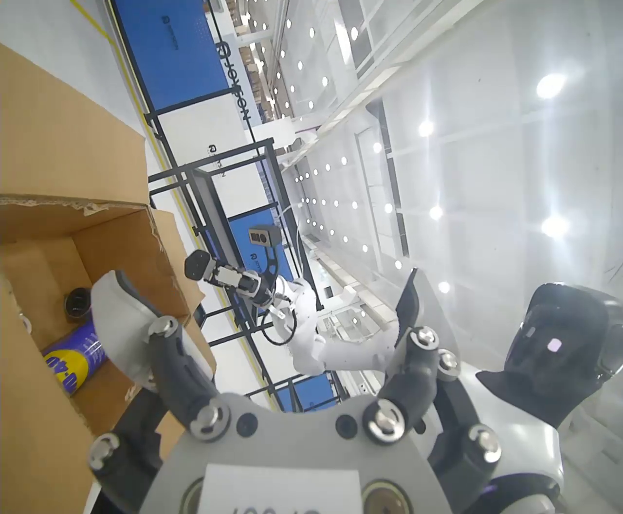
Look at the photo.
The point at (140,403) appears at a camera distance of 7.9 cm.
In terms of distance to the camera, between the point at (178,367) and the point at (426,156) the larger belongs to the point at (426,156).
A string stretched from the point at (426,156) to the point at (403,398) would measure 565.9 cm.
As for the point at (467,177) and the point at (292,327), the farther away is the point at (467,177).
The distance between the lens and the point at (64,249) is 39.1 cm.
